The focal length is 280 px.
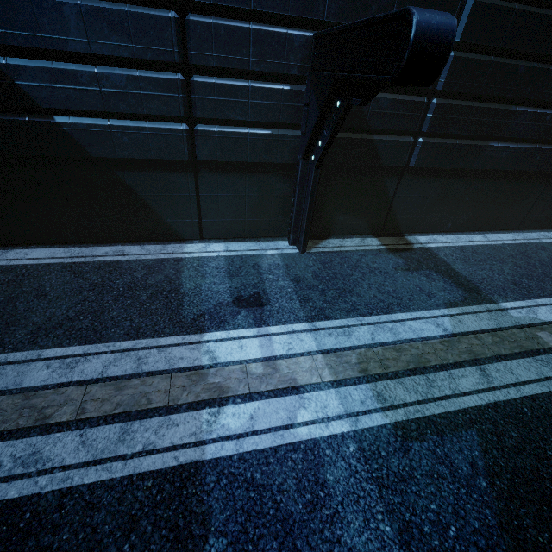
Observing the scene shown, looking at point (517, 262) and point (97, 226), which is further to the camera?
point (517, 262)

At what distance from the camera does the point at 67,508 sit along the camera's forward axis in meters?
3.17

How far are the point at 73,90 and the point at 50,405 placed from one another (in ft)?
19.1

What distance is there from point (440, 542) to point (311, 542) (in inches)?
59.5

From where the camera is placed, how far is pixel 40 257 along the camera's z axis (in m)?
6.94

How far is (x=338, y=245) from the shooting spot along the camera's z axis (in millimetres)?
8734

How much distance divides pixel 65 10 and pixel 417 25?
230 inches

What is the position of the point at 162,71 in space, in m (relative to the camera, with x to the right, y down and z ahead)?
(-2.37, -4.28, 5.76)

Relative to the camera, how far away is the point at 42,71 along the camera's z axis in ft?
17.2

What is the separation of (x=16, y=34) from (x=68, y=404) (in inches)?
253

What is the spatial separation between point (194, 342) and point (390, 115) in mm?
7219

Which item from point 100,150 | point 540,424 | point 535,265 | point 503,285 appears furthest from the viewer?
point 535,265

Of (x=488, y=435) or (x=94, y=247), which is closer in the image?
(x=488, y=435)

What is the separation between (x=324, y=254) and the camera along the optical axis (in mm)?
8195

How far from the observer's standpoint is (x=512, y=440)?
4.23 meters

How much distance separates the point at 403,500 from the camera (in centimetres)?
350

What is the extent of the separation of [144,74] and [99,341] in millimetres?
5340

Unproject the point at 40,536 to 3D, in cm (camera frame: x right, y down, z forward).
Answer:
(-253, 280, 297)

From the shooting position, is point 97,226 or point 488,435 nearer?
point 488,435

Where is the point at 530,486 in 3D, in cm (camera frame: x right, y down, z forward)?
(346, 286, 374)

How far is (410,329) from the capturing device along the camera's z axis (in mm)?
5988

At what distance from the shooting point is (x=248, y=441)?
3908mm

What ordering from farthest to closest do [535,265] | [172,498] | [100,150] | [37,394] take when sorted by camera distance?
[535,265]
[100,150]
[37,394]
[172,498]
